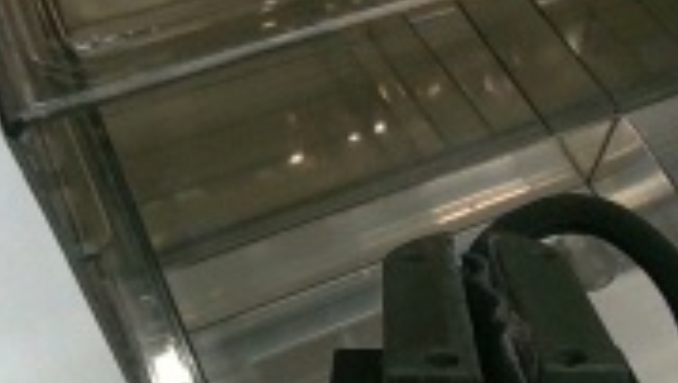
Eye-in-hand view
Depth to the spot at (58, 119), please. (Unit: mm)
Roughly 102 millimetres from the viewpoint.
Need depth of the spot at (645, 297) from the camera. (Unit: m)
Estimated at 0.207 metres.
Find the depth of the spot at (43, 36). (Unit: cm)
I'd estimate 10.9 centimetres.
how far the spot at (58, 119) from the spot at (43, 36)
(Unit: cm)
roughly 1.4 centimetres
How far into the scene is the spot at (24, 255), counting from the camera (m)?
I'd estimate 0.215 metres.
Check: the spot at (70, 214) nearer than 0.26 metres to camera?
Yes
